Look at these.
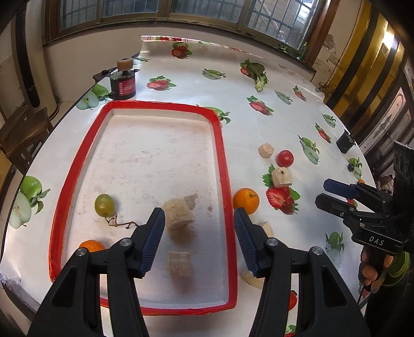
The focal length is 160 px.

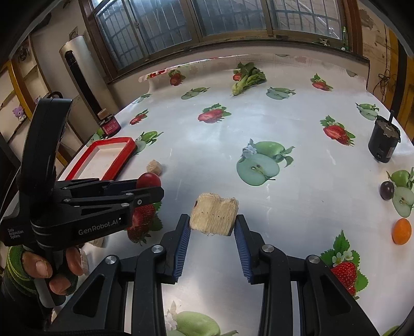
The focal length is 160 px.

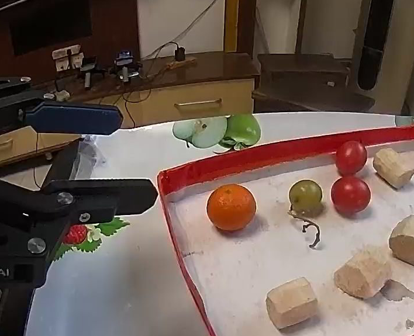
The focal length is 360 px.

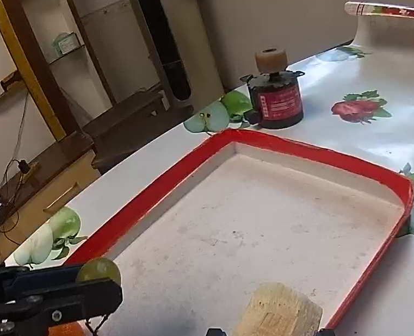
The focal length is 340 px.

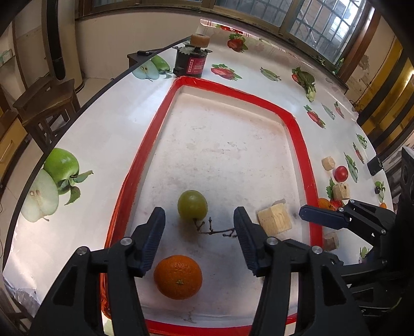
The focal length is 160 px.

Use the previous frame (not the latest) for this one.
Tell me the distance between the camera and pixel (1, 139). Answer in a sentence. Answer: The distance between the lens and pixel (1, 139) is 1820 millimetres.
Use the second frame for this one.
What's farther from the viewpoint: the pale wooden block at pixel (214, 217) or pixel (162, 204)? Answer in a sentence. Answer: Comparing how far the pale wooden block at pixel (214, 217) and pixel (162, 204) are from the camera, the farther is pixel (162, 204).
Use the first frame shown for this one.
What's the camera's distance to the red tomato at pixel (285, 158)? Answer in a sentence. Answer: The distance between the lens and the red tomato at pixel (285, 158) is 267 millimetres.
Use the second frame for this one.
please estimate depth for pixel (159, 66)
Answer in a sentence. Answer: The picture puts pixel (159, 66) at a depth of 1244 millimetres.
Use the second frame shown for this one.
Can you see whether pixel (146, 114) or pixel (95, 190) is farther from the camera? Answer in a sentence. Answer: In terms of distance to the camera, between pixel (146, 114) and pixel (95, 190) the larger belongs to pixel (146, 114).
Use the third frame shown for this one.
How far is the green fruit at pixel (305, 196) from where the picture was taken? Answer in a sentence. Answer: The depth at the green fruit at pixel (305, 196) is 276 millimetres.
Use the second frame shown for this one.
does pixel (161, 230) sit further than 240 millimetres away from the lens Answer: no
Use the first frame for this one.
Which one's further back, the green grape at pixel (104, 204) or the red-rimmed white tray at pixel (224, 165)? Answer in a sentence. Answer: Comparing the red-rimmed white tray at pixel (224, 165) and the green grape at pixel (104, 204), the more distant object is the red-rimmed white tray.
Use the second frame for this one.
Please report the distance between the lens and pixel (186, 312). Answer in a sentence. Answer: Seen from the camera, pixel (186, 312) lies at a depth of 120 millimetres.
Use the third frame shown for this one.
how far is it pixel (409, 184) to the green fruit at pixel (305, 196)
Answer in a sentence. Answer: Pixel (409, 184) and the green fruit at pixel (305, 196) sit about 122 millimetres from each other.
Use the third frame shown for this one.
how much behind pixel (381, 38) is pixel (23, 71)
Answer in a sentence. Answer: The range offset of pixel (23, 71) beyond pixel (381, 38) is 301 millimetres.
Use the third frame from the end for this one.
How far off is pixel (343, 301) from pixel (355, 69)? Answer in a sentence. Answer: The actual distance between pixel (355, 69) and pixel (343, 301) is close to 1942 millimetres.
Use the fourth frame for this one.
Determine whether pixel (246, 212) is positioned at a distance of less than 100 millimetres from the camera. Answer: no
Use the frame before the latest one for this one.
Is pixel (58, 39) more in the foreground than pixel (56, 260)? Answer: no
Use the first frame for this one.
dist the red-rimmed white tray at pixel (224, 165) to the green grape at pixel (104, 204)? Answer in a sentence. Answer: Going straight from the red-rimmed white tray at pixel (224, 165) to the green grape at pixel (104, 204) covers 160 millimetres.
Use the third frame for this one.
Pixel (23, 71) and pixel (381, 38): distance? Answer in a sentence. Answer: Between pixel (23, 71) and pixel (381, 38), the distance is 2047 millimetres.
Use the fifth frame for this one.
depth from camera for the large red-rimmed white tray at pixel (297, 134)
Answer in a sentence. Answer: The distance between the lens and the large red-rimmed white tray at pixel (297, 134) is 219 millimetres.
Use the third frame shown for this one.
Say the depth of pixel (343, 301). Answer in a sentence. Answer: The depth of pixel (343, 301) is 211 millimetres.
